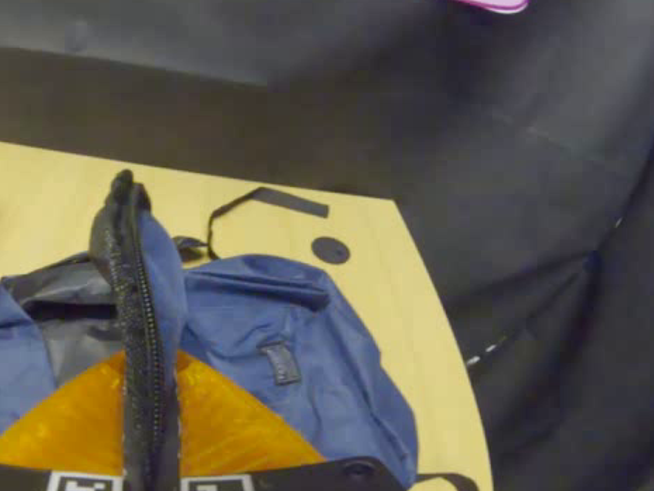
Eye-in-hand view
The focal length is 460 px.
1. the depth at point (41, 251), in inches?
18 inches
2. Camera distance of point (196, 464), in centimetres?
9 centimetres
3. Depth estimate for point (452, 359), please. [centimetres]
53 centimetres
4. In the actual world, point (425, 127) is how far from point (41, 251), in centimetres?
55 centimetres
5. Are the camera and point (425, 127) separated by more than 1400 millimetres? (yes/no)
no
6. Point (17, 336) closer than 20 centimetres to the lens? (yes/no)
no
